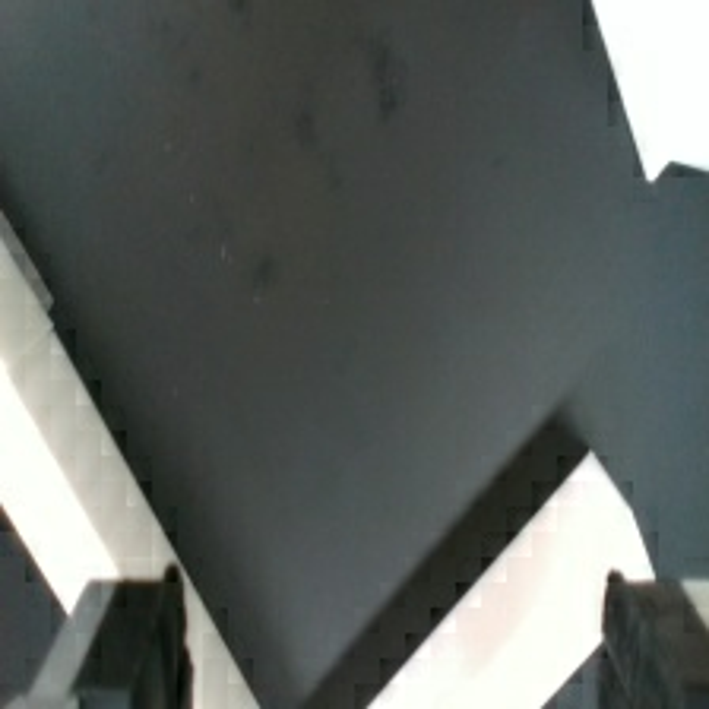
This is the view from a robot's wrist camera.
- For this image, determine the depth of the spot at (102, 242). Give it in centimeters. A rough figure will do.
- Approximately 19 cm.
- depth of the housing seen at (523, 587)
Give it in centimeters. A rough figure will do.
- About 20 cm from the camera.
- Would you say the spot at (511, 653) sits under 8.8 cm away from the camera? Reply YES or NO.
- NO
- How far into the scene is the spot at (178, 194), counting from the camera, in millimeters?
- 184 mm from the camera.
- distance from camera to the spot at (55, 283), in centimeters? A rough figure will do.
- The camera is 19 cm from the spot at (55, 283).
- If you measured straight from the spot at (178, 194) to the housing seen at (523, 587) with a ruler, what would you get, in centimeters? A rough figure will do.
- approx 16 cm
